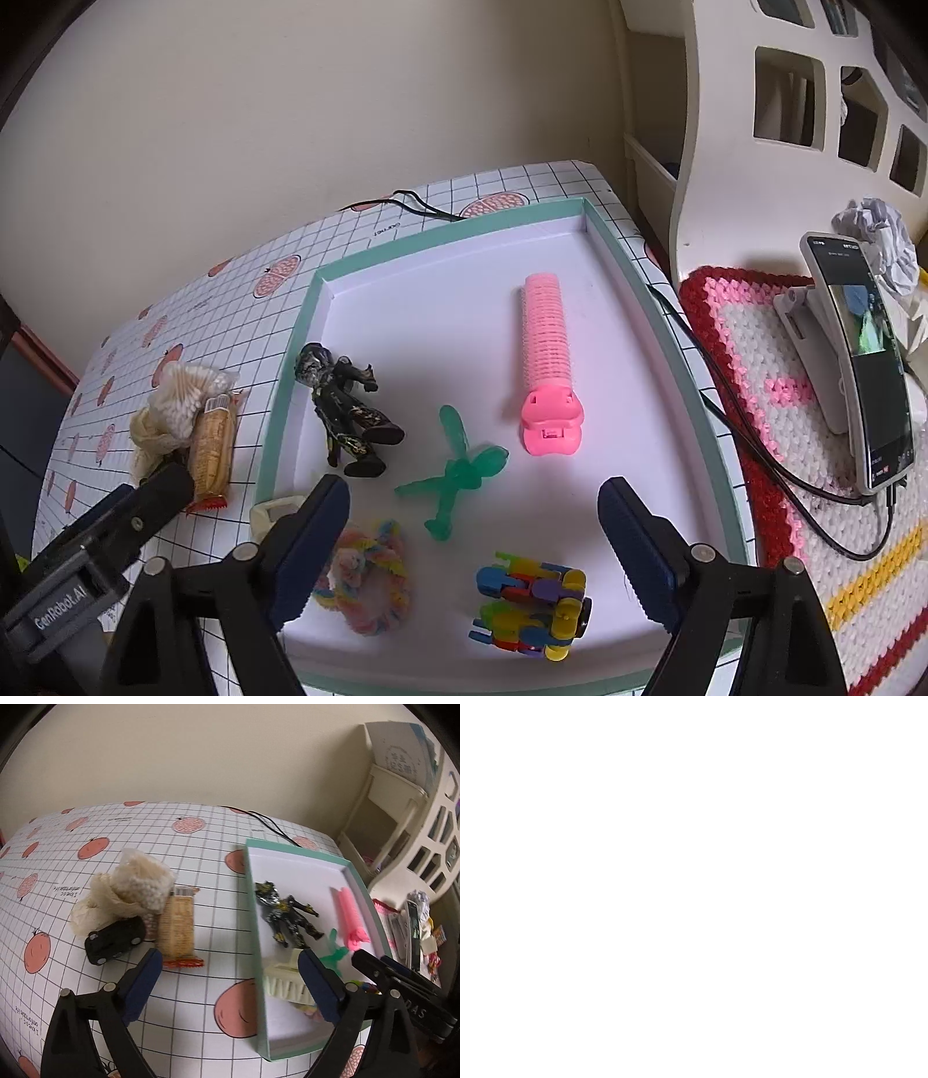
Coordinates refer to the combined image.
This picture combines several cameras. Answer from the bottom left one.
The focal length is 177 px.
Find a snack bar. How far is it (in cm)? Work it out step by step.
Location: (176, 928)
Opposite edges: (157, 928), (194, 926)
Size in the image = sqrt((194 - 157)^2 + (928 - 926)^2) = 37 px
True size ≈ 3.7 cm
Depth = focal length * true size / size in the image = 177 * 3.7 / 37 = 17.7 cm
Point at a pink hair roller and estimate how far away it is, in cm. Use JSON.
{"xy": [349, 917], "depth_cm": 22.0}
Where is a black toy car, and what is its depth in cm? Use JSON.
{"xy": [115, 940], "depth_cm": 14.5}
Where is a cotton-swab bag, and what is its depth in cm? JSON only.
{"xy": [144, 879], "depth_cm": 16.3}
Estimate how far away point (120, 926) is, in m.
0.156
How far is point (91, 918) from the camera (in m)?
0.145
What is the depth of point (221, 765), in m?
0.364
